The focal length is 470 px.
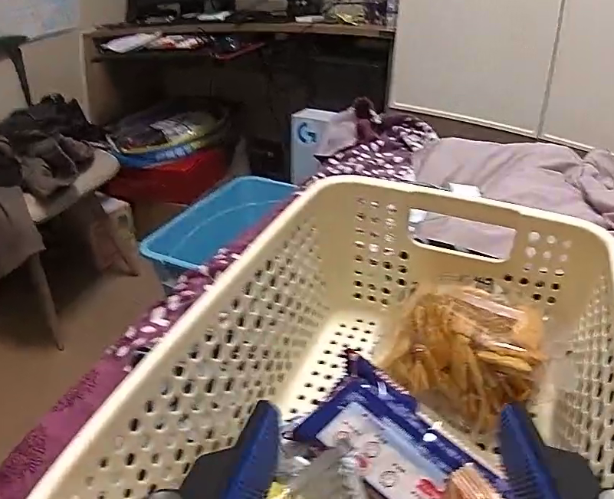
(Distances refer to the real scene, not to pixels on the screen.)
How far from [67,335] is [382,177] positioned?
1.046 metres

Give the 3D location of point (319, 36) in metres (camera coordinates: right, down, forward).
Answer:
(0.019, -0.716, 1.476)

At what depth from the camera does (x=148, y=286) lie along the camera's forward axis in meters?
1.529

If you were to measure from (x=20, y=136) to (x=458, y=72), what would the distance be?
125.3cm

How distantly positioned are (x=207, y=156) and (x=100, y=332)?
0.687 meters

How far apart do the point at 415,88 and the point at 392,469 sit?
127.7 centimetres

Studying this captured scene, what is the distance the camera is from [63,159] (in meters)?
1.131

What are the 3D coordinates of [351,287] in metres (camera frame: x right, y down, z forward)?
(0.032, 0.027, 0.341)

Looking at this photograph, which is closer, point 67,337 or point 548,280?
point 548,280

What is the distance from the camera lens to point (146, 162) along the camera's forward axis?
5.025 ft

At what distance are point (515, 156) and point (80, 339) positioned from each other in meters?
1.304

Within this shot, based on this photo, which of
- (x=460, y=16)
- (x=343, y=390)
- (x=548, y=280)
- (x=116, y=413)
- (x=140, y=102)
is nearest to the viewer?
(x=116, y=413)

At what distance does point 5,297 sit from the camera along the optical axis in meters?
1.478

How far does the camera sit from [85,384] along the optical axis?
55.9 cm

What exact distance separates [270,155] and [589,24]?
1046mm

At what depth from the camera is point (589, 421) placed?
0.173 metres

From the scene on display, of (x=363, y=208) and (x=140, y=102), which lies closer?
(x=363, y=208)

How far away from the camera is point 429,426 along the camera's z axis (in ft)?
0.623

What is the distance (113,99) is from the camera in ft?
6.885

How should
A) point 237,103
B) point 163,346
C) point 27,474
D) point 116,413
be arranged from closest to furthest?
point 116,413
point 163,346
point 27,474
point 237,103

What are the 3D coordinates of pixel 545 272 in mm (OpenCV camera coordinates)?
(151, 13, 273)

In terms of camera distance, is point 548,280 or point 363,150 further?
point 363,150

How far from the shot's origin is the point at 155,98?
7.647 ft
